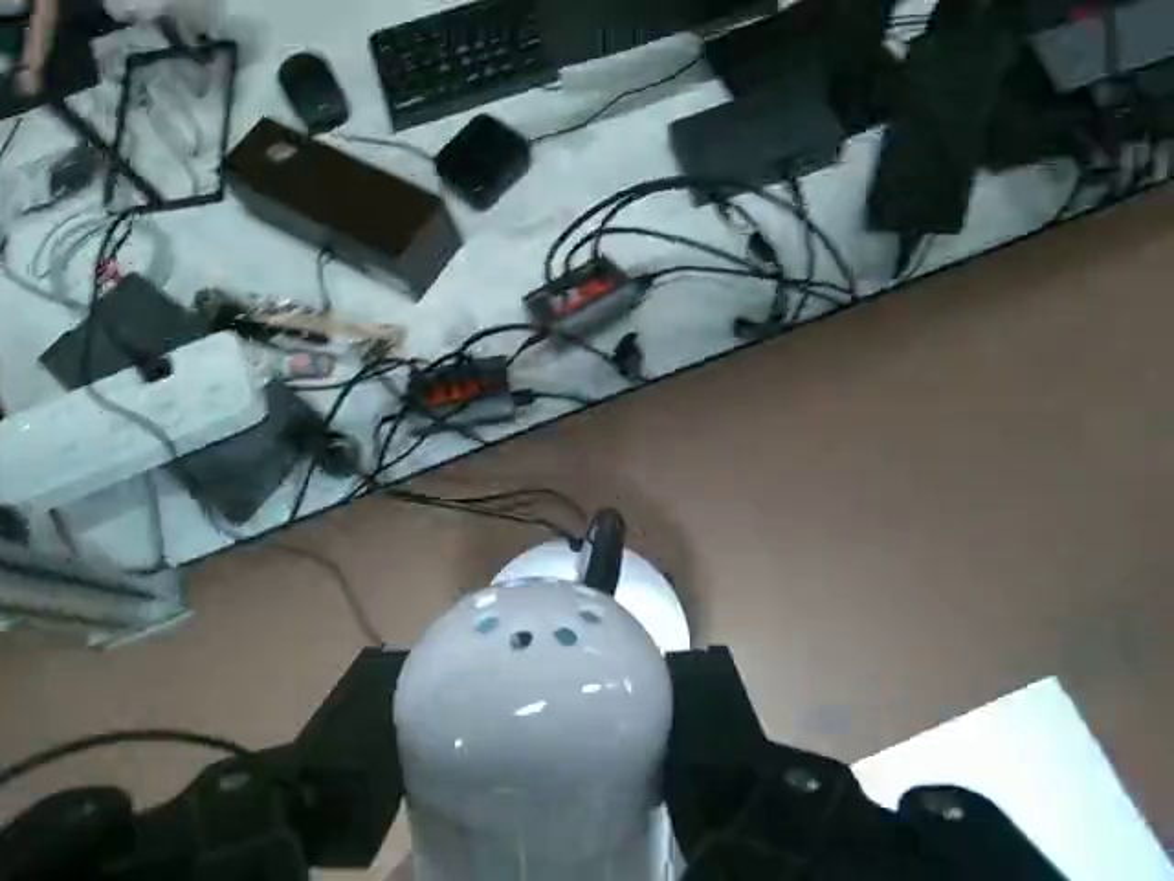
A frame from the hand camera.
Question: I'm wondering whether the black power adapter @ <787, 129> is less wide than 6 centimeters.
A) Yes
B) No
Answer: B

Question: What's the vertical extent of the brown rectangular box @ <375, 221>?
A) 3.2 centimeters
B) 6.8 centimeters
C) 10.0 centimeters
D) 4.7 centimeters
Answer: B

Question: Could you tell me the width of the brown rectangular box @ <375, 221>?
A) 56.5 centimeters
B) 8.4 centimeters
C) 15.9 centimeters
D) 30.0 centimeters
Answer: B

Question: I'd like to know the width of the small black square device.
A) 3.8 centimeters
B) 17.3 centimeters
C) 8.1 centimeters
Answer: C

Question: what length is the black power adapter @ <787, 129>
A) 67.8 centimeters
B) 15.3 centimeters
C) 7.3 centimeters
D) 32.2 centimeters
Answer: B

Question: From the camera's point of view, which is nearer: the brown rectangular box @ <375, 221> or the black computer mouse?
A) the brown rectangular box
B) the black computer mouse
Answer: A

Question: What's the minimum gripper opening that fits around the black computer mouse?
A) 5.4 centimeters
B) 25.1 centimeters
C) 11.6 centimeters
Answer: A

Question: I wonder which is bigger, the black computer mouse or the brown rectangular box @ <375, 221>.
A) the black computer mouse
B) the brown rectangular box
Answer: B

